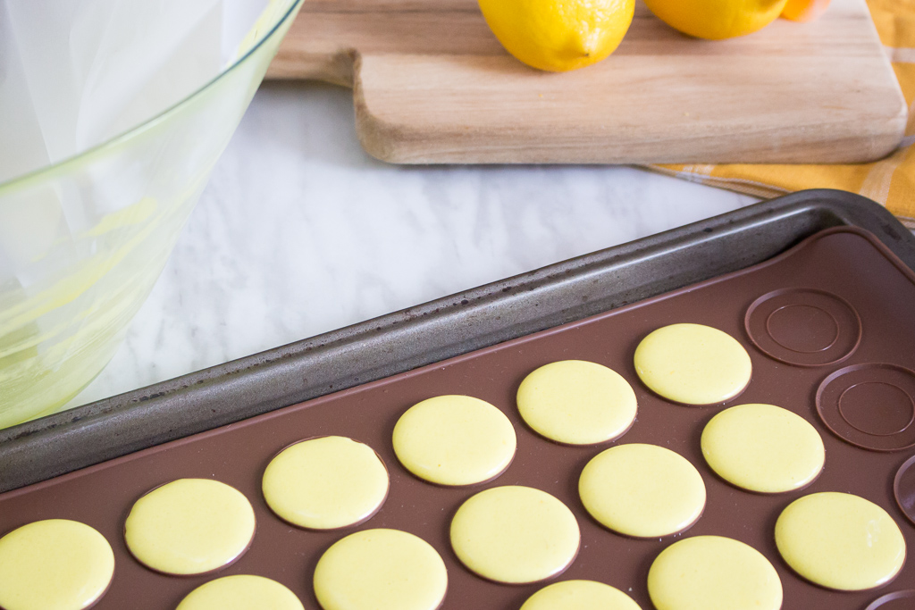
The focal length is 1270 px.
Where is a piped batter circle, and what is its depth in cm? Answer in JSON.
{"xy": [189, 527], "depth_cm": 38.6}
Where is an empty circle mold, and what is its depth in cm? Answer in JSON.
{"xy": [803, 327], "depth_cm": 43.8}
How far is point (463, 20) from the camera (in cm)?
54.5
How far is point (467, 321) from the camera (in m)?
0.422
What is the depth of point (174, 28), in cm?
40.8
